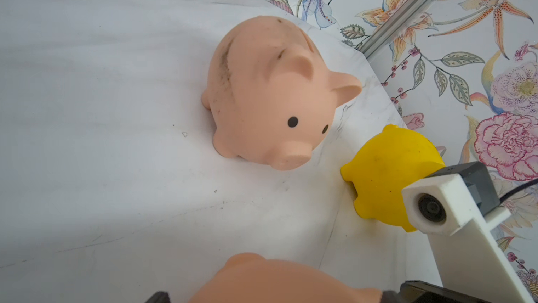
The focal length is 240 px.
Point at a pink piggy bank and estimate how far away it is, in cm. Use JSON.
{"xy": [273, 96], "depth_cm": 15.5}
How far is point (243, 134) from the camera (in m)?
0.171
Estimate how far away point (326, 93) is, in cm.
17.3
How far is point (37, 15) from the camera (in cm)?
16.6
